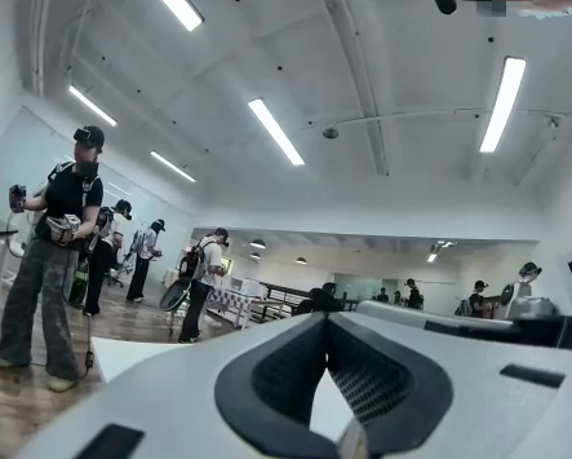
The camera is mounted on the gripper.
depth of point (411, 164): 288.3 centimetres
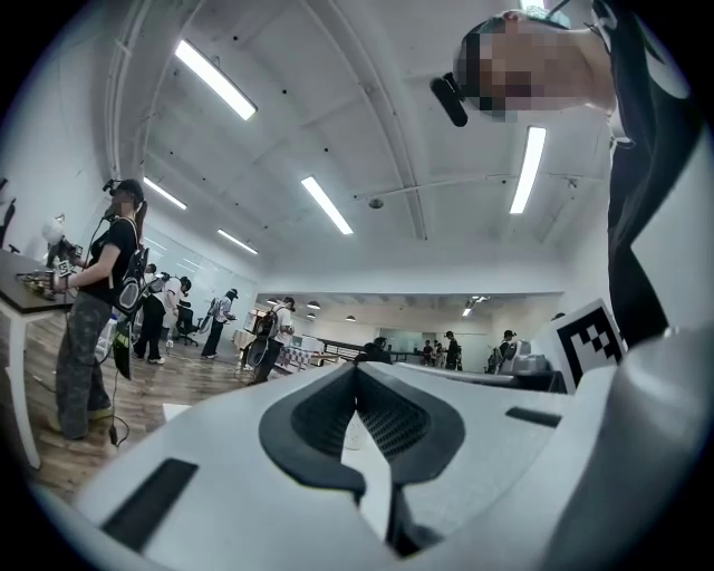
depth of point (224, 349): 404.4 centimetres
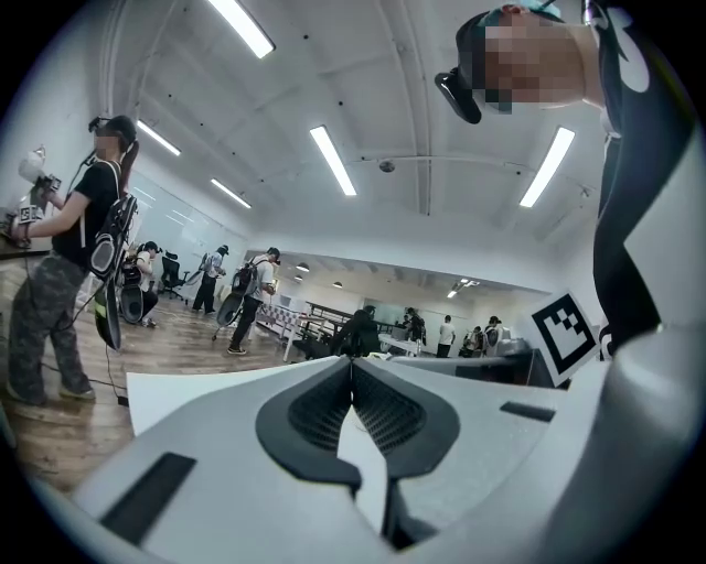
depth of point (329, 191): 363.9 centimetres
